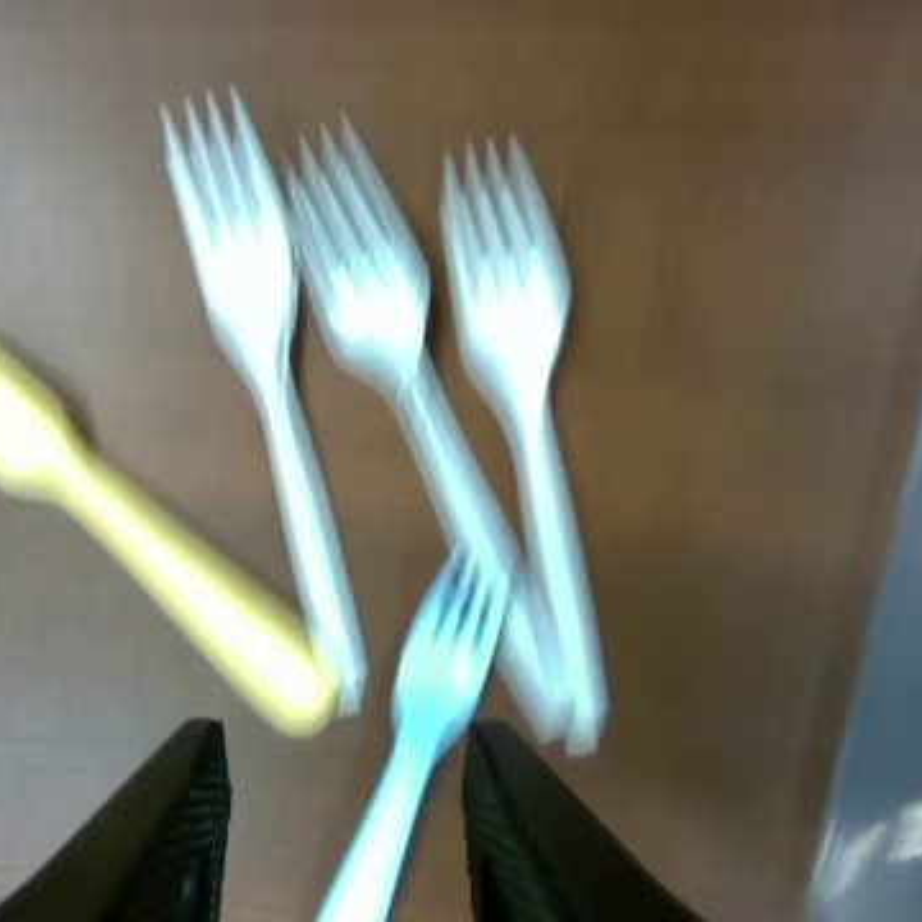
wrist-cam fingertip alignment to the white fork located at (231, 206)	1.3 in to the left / 1.3 in up
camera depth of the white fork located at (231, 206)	9.2 in
